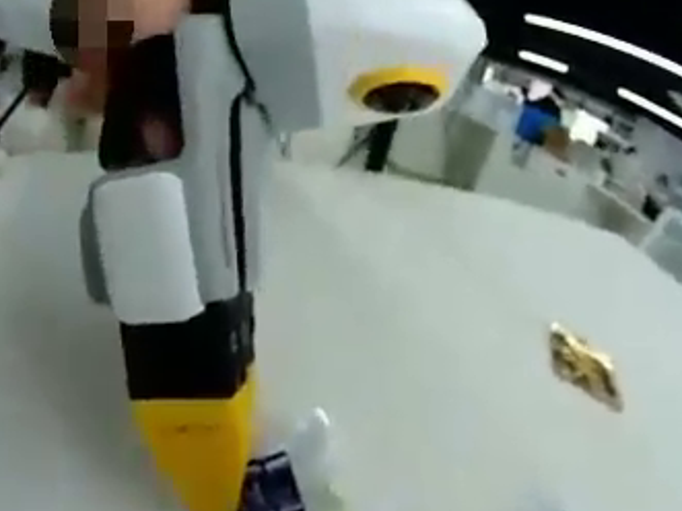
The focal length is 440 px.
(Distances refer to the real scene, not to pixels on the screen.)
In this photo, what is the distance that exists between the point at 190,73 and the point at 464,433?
0.178 metres

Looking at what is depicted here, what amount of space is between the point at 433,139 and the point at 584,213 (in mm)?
1475

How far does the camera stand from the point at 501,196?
269.0 cm

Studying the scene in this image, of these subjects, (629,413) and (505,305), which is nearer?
(629,413)

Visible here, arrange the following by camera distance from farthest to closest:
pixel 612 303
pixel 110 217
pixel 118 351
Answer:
1. pixel 612 303
2. pixel 118 351
3. pixel 110 217

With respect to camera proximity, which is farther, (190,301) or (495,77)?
(495,77)

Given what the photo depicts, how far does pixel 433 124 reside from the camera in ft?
11.048

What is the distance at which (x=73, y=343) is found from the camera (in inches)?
6.19

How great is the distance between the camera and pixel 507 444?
0.606 feet

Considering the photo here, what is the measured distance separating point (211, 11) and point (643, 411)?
1.144ft

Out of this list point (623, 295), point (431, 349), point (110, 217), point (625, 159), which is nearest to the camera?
point (110, 217)

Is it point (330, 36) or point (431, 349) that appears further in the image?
point (431, 349)

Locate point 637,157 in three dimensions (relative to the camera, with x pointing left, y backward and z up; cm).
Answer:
(-297.8, -356.9, 111.4)

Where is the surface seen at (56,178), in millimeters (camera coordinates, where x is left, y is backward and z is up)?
(226, -298, 74)

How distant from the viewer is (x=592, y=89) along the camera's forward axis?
3900mm

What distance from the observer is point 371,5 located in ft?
0.293

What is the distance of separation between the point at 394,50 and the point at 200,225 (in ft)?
0.213

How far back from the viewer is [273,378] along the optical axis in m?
0.178

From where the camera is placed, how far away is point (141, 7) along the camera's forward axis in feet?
0.277

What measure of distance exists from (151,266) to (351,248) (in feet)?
0.805

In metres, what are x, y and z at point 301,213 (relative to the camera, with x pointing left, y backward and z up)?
(0.031, -0.347, 0.034)

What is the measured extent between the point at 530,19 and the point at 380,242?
4.973 metres

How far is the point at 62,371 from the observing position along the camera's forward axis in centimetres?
14.2
